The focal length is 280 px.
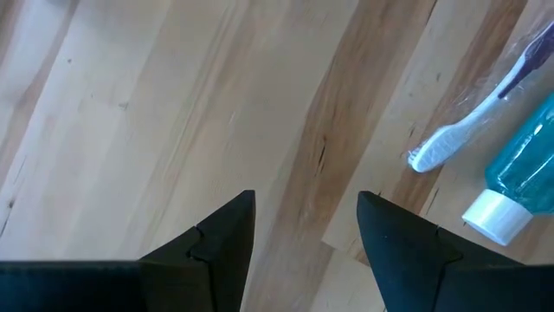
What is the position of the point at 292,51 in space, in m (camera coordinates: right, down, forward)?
(0.009, -0.072, 0.188)

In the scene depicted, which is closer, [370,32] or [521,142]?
[521,142]

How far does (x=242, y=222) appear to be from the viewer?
8.5 cm

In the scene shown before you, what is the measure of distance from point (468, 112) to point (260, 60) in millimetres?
132

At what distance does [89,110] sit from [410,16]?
9.55 inches

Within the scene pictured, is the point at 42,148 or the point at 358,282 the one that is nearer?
the point at 358,282

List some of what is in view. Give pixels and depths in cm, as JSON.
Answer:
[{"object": "teal bottle", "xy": [524, 174], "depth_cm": 13.8}, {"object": "white toothbrush", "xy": [437, 150], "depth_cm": 15.9}]

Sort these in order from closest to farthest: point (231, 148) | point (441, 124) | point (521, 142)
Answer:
point (521, 142), point (441, 124), point (231, 148)

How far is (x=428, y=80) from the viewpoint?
6.56 inches

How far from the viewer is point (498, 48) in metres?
0.159

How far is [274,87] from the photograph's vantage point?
0.618 ft

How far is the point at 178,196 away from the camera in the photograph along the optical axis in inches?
7.76

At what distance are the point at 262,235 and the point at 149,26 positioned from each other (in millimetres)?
180

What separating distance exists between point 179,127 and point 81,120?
0.089m

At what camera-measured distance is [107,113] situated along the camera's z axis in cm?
21.7

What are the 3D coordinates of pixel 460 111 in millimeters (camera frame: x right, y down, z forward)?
(105, -27, 161)

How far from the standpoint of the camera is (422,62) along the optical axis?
168mm

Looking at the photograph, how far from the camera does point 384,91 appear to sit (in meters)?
0.172
